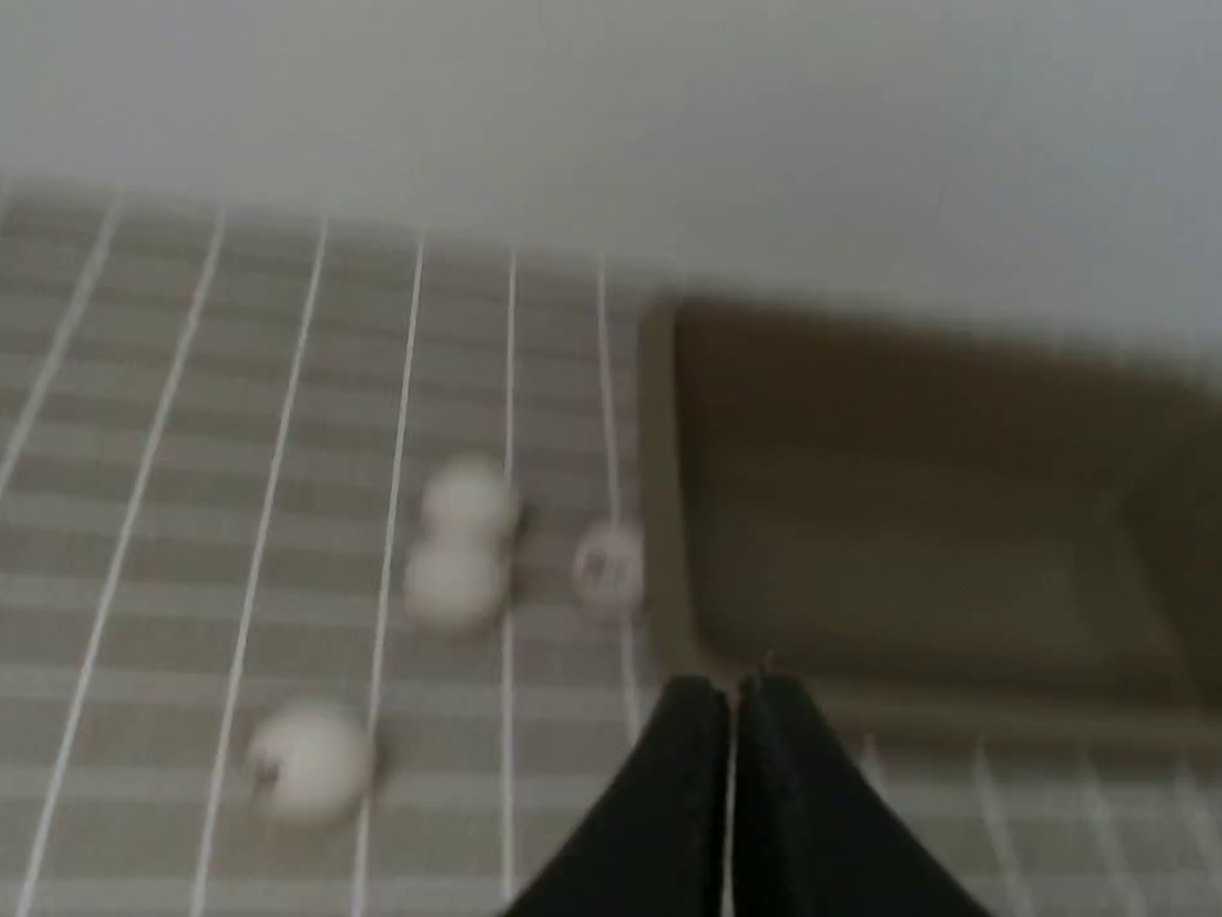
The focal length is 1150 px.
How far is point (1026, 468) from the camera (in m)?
0.562
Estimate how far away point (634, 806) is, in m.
0.088
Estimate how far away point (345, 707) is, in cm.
39.6
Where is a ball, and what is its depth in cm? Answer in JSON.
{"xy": [313, 743], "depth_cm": 37.9}
